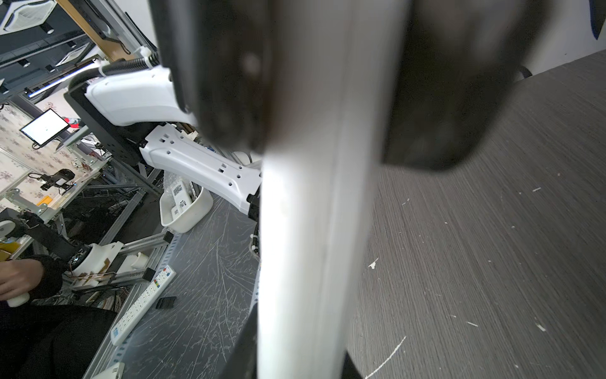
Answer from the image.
Out of point [126, 258] and point [215, 309], which is closer in? Tell me briefly.
Point [215, 309] is nearer.
In terms of depth, which comes first from the camera: point [111, 118] or point [223, 244]? Tell me briefly.
Going with point [111, 118].
Camera-to-point [450, 335] range? In millimeters, please. Roughly is fine. Tell me briefly.
About 251 millimetres.
What distance separates point [122, 97] from the camera? In millimeters, please. Roughly is fine. Tell me briefly.
About 275 millimetres.
distance from camera to point [520, 349]? In millimeters, please. Roughly is fine. Tell me briefly.
220 millimetres.
Judging from the image, how far is point [223, 244] from point [111, 118]? In millimeters, please. Roughly is fine. Tell me briefly.
They're about 346 millimetres apart.
